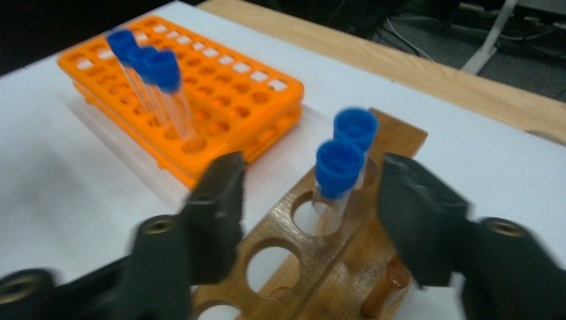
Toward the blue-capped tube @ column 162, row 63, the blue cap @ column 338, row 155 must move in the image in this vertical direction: up.
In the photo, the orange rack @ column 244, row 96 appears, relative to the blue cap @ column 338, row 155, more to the left.
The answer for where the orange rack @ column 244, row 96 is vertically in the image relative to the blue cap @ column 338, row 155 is up.
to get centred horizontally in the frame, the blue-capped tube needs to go right.
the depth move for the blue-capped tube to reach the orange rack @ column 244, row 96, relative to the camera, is farther
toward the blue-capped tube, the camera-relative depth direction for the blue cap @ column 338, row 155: farther
